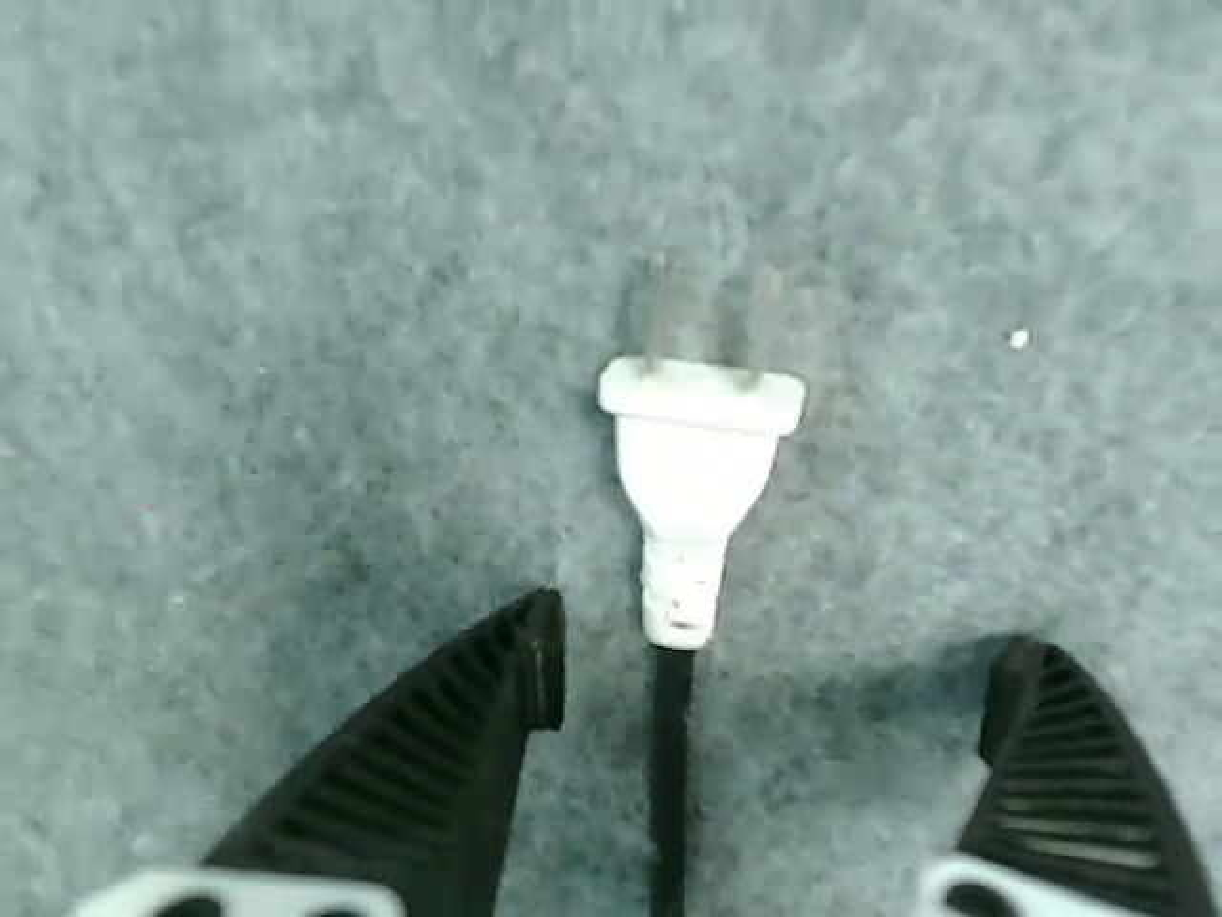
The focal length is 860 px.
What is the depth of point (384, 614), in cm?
13.5
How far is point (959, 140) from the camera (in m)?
0.099
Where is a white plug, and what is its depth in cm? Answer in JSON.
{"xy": [701, 428], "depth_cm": 11.2}
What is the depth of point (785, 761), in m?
0.127
